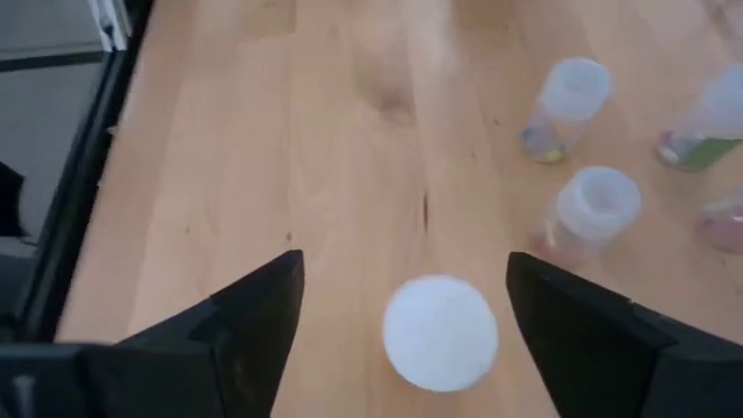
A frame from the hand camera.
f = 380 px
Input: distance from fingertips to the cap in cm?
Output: About 5.0cm
